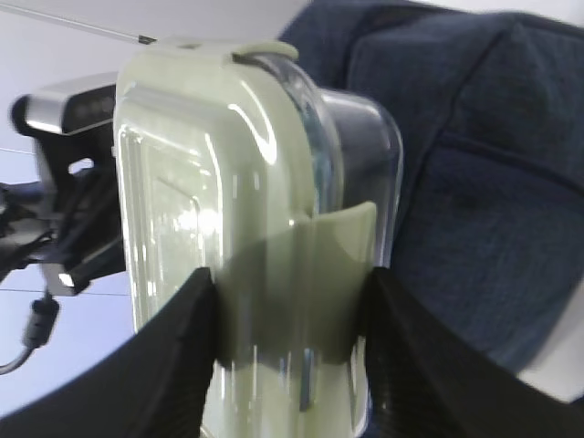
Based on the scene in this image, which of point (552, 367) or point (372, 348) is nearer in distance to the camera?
point (372, 348)

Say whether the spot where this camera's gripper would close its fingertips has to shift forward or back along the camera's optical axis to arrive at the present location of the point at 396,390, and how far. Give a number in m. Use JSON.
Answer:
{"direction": "back", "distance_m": 0.034}

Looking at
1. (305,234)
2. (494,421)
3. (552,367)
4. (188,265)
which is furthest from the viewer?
(552,367)

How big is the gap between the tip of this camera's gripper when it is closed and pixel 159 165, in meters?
0.054

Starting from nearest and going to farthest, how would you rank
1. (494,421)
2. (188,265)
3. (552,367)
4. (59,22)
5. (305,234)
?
(494,421) → (305,234) → (188,265) → (552,367) → (59,22)

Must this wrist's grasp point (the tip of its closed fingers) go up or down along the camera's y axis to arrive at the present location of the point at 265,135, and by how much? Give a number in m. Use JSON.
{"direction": "up", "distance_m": 0.039}

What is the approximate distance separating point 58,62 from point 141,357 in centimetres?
98.8

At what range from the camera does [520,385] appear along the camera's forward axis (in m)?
0.067

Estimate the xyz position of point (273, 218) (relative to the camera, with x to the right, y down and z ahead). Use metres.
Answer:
(-0.004, 0.003, 0.094)

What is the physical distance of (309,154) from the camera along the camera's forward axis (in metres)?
0.093

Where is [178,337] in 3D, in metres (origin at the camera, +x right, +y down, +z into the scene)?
(-0.021, 0.025, 0.083)

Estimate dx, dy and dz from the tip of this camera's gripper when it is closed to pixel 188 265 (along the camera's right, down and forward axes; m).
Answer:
(-0.030, -0.007, 0.010)

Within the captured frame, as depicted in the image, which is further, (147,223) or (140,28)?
(140,28)

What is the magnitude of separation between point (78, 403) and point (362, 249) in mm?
62

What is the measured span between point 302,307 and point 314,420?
0.032 metres

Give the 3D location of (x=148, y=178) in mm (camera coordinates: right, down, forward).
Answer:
(-46, -8, 141)

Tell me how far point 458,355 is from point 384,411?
1.13 inches

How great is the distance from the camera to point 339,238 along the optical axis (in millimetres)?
95

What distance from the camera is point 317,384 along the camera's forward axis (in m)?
0.105

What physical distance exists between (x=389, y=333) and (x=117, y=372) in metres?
0.052

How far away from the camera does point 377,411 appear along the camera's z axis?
0.103 metres

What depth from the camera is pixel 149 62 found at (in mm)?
129

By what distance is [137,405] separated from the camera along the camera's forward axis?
0.205 ft

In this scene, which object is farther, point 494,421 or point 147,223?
point 147,223

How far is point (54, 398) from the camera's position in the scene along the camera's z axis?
65 mm

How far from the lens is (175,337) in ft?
0.272
